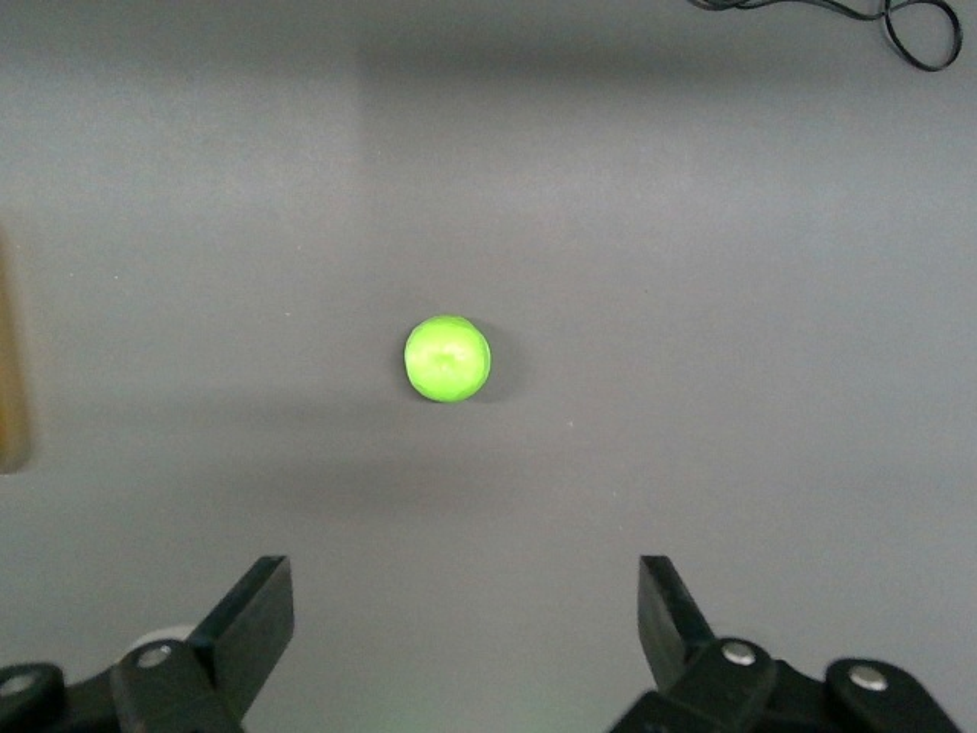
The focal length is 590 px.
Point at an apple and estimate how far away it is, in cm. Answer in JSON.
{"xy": [446, 359], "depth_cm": 50.4}
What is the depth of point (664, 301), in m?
0.56
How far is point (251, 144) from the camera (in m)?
0.53
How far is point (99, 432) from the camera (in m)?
0.59
